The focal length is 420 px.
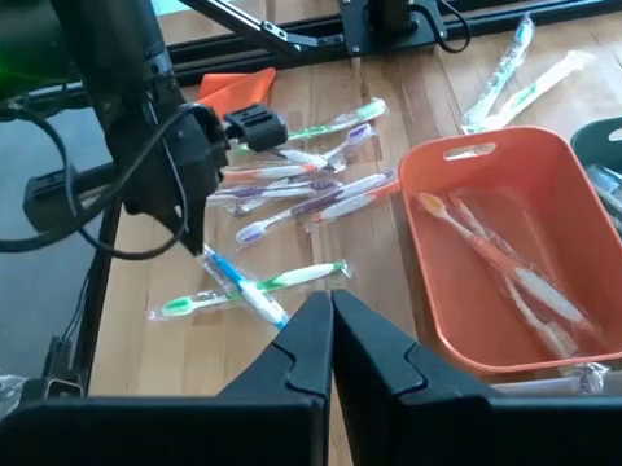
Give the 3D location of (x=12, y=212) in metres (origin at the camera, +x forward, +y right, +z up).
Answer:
(1.677, -1.234, 0.083)

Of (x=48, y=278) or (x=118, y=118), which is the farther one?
(x=48, y=278)

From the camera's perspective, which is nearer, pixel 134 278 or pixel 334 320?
pixel 334 320

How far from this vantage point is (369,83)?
21.35 inches

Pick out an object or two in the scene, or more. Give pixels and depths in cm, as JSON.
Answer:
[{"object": "toothbrushes", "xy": [287, 171], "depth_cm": 47.3}]

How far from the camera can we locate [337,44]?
55.9 cm

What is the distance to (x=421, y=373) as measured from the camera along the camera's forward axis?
0.064 m

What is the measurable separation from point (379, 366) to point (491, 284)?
0.353m

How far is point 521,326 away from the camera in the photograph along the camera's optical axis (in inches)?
14.24

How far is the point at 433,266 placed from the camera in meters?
0.401

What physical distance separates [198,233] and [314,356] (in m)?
0.278

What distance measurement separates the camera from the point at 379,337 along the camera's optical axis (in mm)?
77

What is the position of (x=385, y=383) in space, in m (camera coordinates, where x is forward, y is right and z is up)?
(0.062, 0.011, -0.022)

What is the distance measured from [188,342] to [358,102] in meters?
0.346

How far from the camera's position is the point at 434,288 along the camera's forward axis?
39.1 centimetres

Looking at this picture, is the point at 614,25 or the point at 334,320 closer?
the point at 334,320

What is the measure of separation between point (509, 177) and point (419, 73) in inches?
7.92

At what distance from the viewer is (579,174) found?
13.77 inches
